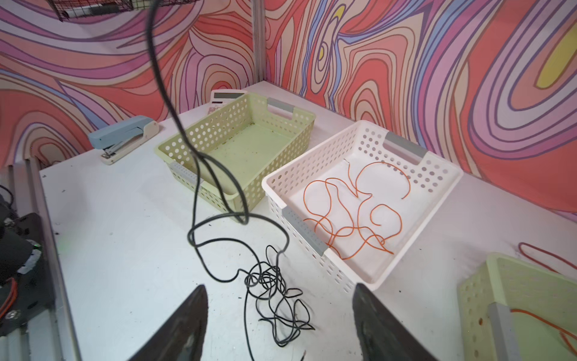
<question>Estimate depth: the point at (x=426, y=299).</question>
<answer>291 mm</answer>
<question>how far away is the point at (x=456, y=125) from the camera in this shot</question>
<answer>477 mm</answer>
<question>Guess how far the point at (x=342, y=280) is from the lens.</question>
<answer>269 mm</answer>
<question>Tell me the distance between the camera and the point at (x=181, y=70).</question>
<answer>640 mm</answer>
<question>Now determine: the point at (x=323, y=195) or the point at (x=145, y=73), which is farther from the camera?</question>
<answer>the point at (x=145, y=73)</answer>
